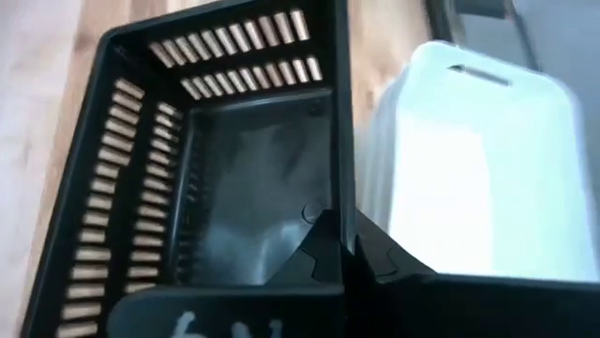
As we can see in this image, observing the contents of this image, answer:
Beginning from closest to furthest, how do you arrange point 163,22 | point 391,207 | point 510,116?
point 163,22 → point 391,207 → point 510,116

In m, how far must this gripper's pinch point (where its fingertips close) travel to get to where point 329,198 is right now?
0.05

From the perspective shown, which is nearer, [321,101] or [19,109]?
[321,101]

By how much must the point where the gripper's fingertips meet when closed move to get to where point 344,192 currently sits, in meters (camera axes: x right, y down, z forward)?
(0.003, -0.012, -0.019)

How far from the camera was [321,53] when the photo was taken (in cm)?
15.7

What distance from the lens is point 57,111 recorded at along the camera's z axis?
0.849ft

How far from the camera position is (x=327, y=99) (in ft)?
0.57

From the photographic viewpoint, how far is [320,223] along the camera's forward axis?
0.09 m

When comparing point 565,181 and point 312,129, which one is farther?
point 565,181

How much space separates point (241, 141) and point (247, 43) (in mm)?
55

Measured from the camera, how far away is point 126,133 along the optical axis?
15.7cm

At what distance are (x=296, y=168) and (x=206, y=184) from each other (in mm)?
55

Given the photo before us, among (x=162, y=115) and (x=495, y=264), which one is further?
(x=495, y=264)

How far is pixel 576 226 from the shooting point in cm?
21.4

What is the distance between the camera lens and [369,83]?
1.177ft

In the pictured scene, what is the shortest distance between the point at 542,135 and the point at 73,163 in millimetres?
323

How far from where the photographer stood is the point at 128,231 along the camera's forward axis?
15.3 centimetres

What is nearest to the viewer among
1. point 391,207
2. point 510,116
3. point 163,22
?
point 163,22

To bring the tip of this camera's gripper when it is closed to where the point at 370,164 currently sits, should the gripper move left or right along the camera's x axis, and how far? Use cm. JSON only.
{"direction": "right", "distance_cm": 4.9}

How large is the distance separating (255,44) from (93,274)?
13.4 centimetres

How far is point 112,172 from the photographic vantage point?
14.9 centimetres

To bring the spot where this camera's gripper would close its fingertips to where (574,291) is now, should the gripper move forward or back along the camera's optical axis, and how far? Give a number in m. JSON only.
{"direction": "back", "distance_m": 0.075}

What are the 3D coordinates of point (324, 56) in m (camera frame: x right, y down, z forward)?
(0.013, -0.059, 0.159)

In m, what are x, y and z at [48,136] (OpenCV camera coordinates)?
(-0.211, -0.028, 0.251)

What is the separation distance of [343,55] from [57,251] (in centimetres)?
14.0

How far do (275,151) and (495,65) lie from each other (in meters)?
0.20

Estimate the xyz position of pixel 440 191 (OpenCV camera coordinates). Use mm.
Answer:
(143, 21, 309)
